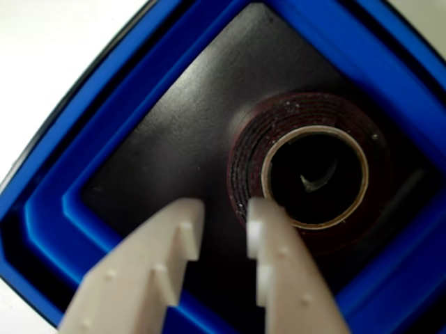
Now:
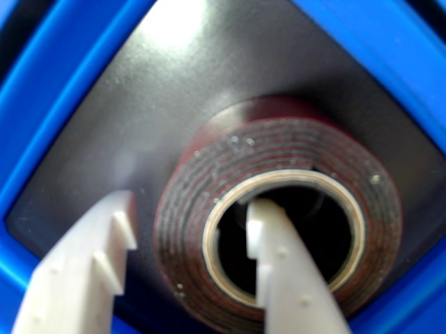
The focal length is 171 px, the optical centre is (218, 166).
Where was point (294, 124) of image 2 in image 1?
moved
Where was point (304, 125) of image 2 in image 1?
moved
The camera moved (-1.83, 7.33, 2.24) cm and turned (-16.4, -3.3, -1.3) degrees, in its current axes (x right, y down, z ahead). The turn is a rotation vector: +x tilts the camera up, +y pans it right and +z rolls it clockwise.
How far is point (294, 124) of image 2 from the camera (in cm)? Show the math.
In image 1: it moved, so can't triangulate
Depth by eye ≈ 9.0 cm
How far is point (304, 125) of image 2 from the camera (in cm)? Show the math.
In image 1: it moved, so can't triangulate
Depth by eye ≈ 9.0 cm
